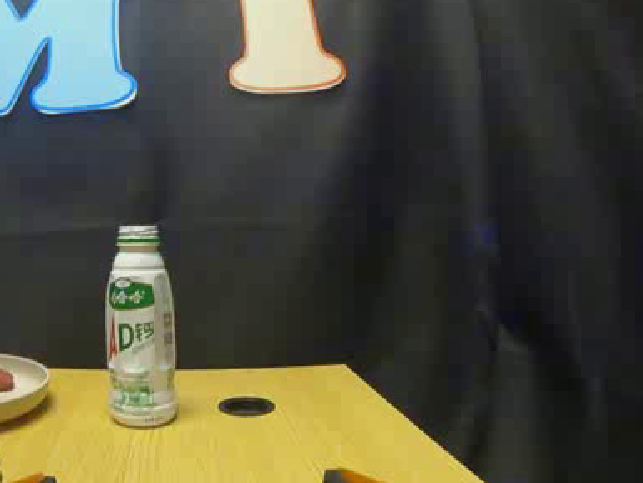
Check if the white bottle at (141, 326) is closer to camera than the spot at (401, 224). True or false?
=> true
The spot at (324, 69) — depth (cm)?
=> Its depth is about 71.5 centimeters.
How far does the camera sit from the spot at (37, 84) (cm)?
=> 62.5 centimeters or so.
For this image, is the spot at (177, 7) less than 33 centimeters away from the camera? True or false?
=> false
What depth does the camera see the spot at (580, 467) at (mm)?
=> About 553 millimeters.
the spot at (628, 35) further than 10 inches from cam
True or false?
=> true
